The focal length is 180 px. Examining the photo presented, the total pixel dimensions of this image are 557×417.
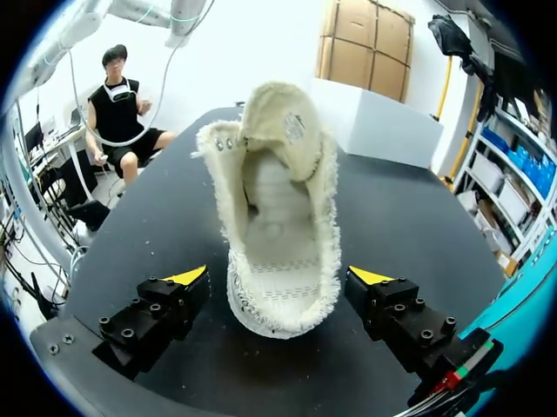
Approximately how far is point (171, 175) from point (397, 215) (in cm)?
33.5

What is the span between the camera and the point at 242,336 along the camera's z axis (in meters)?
0.103

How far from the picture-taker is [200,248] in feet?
0.513

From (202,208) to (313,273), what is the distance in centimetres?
13.8

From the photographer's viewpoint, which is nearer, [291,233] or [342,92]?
[291,233]

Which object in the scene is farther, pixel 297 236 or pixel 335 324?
pixel 297 236

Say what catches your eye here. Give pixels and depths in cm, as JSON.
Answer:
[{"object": "shoe", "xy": [284, 216], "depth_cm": 18.0}]

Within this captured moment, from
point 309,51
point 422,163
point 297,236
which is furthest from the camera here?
point 309,51

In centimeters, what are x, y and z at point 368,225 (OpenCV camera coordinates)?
(10.6, 2.3, 20.1)

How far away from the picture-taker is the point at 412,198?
0.855 ft

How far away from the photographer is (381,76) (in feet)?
3.364

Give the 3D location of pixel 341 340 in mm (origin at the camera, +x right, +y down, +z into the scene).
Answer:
(46, 99, 104)

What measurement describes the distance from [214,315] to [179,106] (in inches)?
66.91

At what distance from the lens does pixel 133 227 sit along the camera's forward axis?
160 mm

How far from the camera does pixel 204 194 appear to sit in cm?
21.4

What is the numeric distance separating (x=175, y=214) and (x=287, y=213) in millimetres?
126

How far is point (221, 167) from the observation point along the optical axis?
11.7 centimetres

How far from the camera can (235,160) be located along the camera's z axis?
6.06 inches
